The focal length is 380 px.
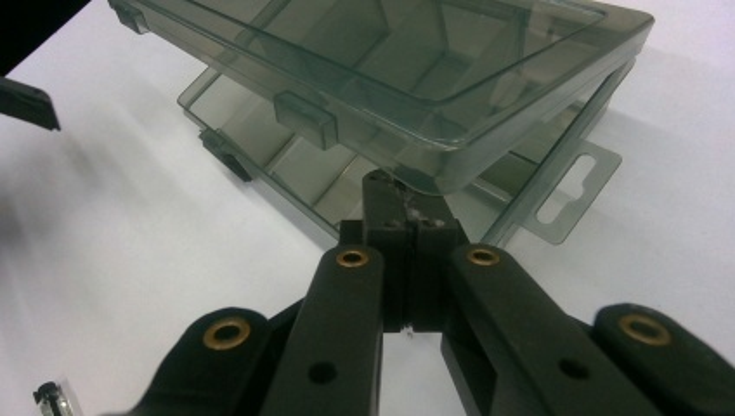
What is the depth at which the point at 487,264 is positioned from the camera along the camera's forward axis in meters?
0.074

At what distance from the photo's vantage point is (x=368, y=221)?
8.5 centimetres

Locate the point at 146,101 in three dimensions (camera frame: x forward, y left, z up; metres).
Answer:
(0.311, 0.183, 0.088)

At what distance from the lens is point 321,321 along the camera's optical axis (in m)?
0.059

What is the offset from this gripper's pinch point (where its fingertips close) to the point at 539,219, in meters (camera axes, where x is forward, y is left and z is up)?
(0.023, -0.054, 0.002)

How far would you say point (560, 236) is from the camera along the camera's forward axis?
0.424 feet

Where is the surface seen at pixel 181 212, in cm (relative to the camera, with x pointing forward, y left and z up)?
(24.3, 12.0, -0.3)

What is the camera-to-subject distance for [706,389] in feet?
0.160

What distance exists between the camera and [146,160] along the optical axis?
10.93 inches

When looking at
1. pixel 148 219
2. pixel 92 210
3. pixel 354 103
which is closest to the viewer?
pixel 354 103

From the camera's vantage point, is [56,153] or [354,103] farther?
[56,153]

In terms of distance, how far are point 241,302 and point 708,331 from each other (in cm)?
19.9

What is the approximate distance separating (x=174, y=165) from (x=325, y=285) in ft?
0.785

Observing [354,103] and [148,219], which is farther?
[148,219]

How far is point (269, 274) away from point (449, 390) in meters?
0.106

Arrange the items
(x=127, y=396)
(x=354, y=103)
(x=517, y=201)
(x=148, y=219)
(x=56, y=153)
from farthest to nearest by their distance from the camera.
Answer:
(x=56, y=153) > (x=148, y=219) > (x=127, y=396) > (x=517, y=201) > (x=354, y=103)

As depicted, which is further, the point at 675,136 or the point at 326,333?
the point at 675,136

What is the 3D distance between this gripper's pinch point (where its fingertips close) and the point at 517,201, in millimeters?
50

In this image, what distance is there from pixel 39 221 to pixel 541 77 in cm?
35.6

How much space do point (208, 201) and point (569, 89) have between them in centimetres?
20.8

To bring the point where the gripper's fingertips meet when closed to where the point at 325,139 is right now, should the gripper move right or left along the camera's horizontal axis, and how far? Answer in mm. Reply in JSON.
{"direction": "left", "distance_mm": 20}

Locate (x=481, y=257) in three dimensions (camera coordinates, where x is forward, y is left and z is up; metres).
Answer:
(0.078, -0.024, -0.010)

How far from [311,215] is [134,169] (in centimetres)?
19.2

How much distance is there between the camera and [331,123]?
98 millimetres

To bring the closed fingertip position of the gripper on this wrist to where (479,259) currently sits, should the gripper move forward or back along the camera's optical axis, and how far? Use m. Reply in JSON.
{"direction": "back", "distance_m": 0.036}

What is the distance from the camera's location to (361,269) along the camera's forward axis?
2.87 inches

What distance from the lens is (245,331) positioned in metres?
0.060
